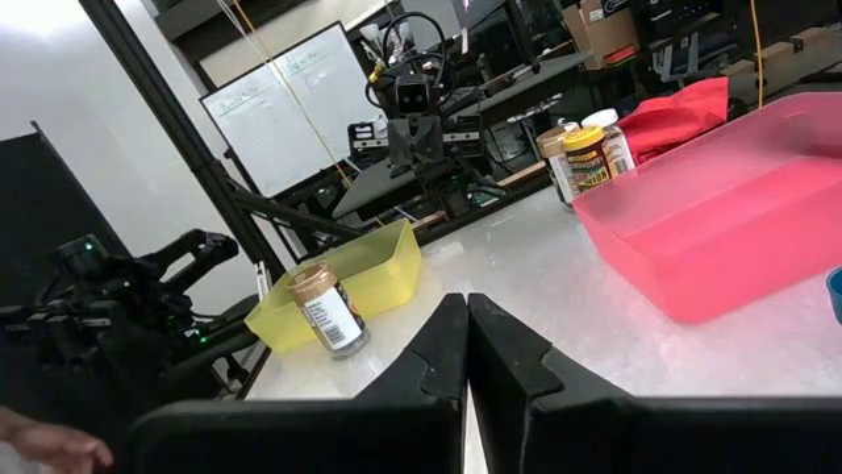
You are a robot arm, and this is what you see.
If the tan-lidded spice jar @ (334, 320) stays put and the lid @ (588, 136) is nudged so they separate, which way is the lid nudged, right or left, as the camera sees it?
right
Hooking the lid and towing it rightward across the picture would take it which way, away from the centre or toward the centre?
away from the centre
